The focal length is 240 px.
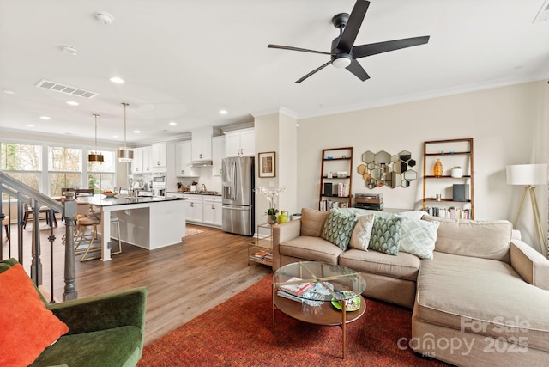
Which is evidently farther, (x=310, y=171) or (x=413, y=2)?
(x=310, y=171)

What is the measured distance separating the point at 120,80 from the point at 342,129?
3.73 meters

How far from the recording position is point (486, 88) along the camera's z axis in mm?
3535

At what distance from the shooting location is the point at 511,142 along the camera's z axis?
3416mm

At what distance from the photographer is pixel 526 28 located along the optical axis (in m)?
2.29

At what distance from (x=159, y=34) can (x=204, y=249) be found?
130 inches

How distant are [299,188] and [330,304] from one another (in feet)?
10.9

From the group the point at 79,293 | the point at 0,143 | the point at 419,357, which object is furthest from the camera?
the point at 0,143

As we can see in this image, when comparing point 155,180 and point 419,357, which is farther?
point 155,180

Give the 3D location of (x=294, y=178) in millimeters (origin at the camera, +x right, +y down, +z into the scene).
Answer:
(431, -110, 5195)

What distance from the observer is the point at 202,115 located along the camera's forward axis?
17.4ft

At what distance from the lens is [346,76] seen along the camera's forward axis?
3311 millimetres

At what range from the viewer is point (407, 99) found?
405 centimetres

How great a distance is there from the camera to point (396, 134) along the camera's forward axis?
420cm

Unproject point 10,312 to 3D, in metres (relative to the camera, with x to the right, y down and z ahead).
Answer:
(-1.19, 0.58, 1.09)

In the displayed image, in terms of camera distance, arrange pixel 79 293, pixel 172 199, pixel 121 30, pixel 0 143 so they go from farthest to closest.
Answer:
pixel 0 143
pixel 172 199
pixel 79 293
pixel 121 30

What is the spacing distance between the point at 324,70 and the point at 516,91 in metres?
2.73

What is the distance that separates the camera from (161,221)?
177 inches

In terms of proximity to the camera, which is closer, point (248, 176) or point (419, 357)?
point (419, 357)

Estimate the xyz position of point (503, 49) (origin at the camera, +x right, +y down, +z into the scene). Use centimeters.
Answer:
(250, -146, 265)

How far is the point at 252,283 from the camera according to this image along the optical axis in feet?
9.84

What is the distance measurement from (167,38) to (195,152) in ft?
15.5

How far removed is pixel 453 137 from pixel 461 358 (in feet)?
10.6
